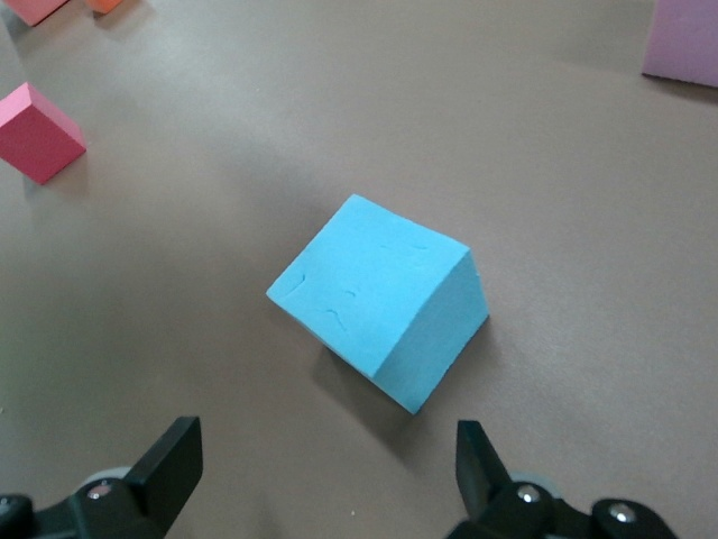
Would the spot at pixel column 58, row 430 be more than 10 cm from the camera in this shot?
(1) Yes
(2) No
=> 1
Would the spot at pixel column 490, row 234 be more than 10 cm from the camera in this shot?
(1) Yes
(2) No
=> 1
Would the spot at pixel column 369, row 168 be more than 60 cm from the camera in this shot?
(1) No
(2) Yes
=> 1
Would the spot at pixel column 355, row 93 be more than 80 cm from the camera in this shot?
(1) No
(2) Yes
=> 1
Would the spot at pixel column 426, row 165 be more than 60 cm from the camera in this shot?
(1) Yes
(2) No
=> 2
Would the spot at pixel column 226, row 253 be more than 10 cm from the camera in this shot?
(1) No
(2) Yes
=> 2
